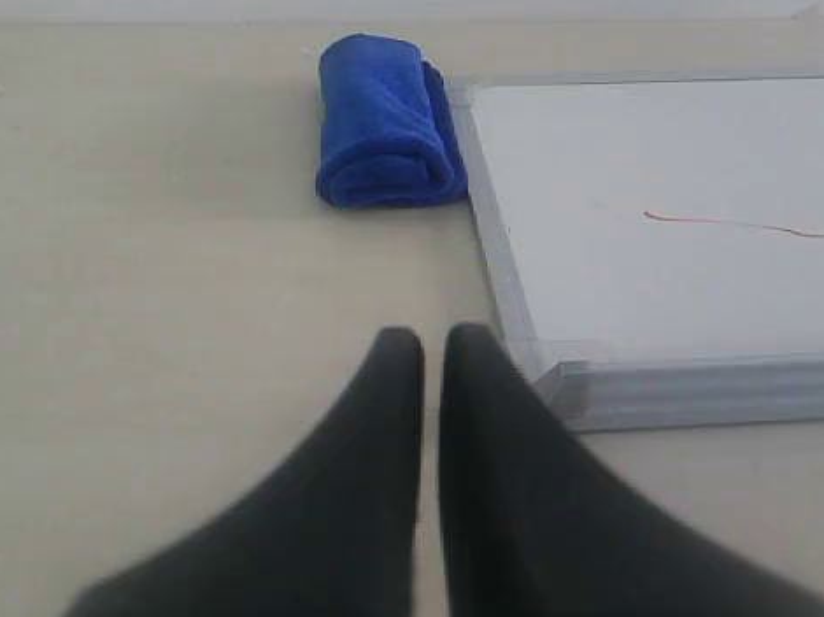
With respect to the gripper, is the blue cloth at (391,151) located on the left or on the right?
left
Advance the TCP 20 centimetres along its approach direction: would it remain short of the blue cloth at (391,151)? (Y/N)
Y
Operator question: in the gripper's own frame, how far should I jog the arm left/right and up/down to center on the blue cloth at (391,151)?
left by 2.5 centimetres, down by 6.2 centimetres
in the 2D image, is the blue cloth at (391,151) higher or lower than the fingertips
higher
